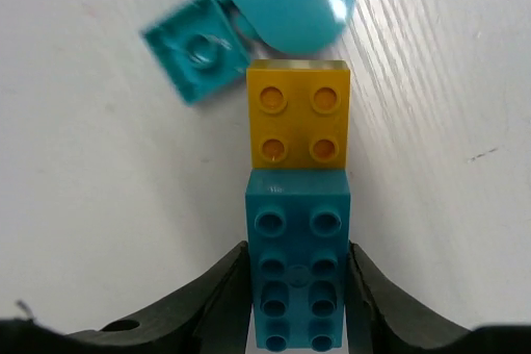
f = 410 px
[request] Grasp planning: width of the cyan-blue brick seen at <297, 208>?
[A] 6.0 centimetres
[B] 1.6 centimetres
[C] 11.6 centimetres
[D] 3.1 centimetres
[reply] D
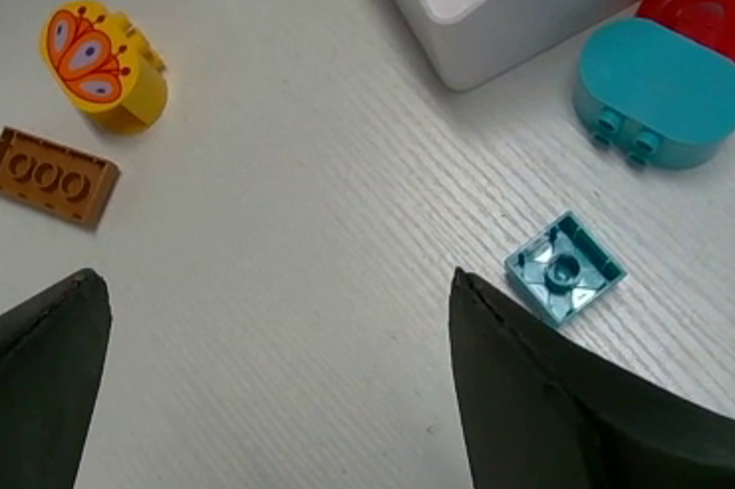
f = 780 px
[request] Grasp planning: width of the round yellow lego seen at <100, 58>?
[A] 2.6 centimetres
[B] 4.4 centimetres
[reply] B
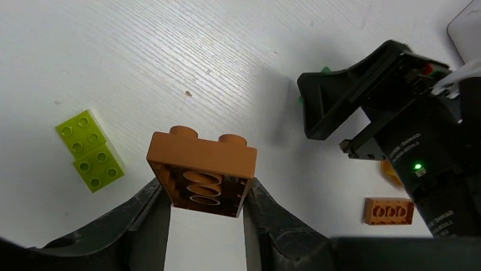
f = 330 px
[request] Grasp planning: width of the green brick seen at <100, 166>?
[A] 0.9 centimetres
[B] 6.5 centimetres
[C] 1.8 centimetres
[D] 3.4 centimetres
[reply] D
